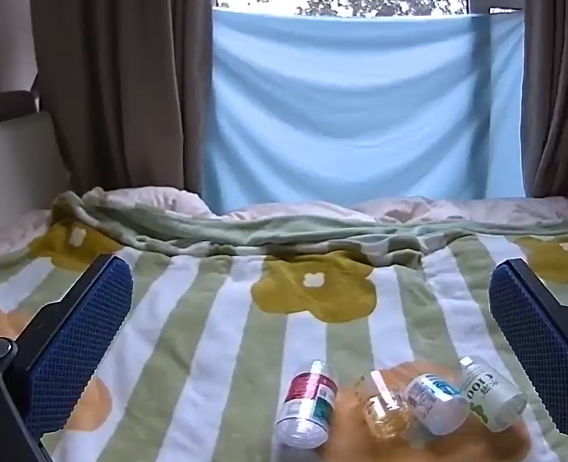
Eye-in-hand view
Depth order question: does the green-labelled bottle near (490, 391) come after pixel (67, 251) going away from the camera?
No

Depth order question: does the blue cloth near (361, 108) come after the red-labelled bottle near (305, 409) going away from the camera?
Yes

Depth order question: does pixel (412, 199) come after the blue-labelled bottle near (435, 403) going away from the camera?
Yes

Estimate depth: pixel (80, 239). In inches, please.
Roughly 35.8 in

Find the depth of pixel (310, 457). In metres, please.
Roughly 0.483 m

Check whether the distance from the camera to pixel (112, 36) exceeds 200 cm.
No

